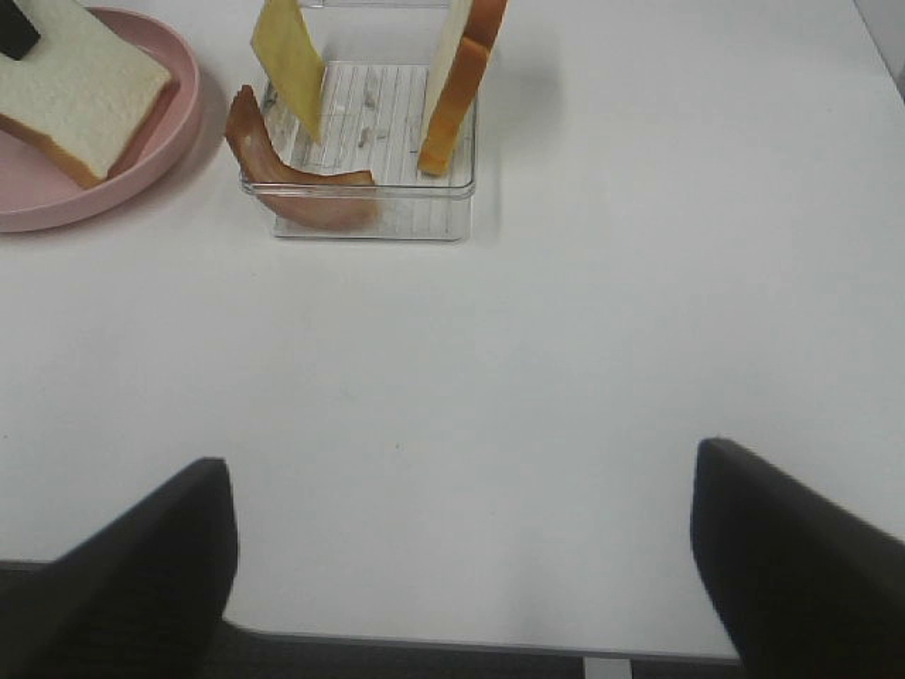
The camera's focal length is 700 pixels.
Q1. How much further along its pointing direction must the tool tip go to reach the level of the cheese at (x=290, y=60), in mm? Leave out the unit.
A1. 394

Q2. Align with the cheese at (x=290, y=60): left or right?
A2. left

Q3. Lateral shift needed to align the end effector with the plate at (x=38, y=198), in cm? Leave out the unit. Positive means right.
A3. -25.1

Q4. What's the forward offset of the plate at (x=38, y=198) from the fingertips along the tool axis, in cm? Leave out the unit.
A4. 34.6

